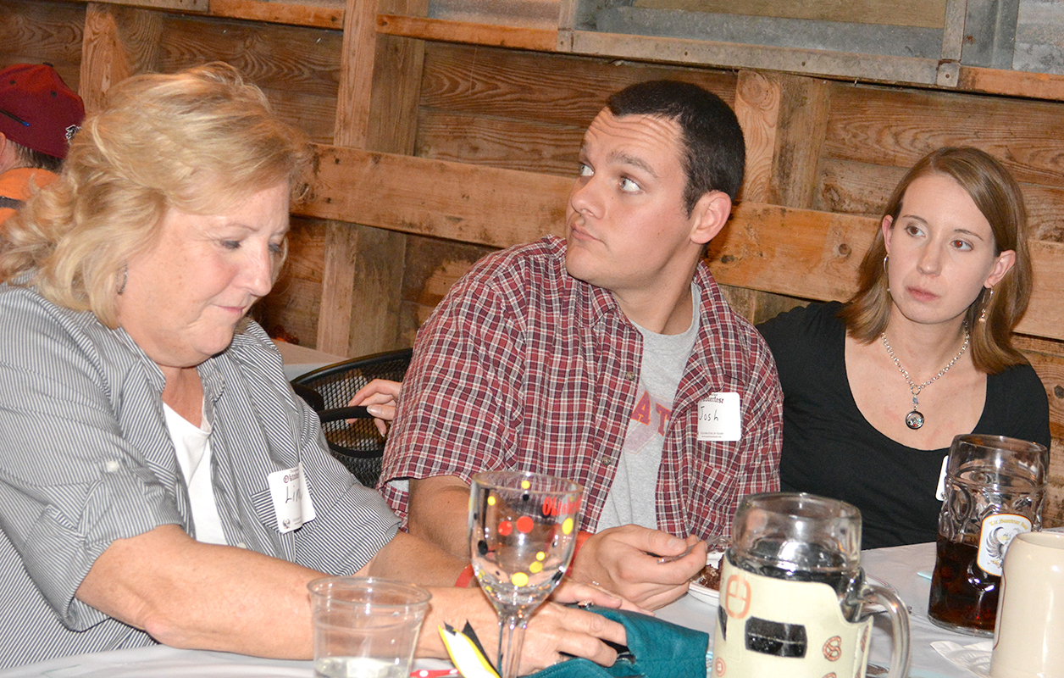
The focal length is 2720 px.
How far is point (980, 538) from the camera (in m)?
2.750
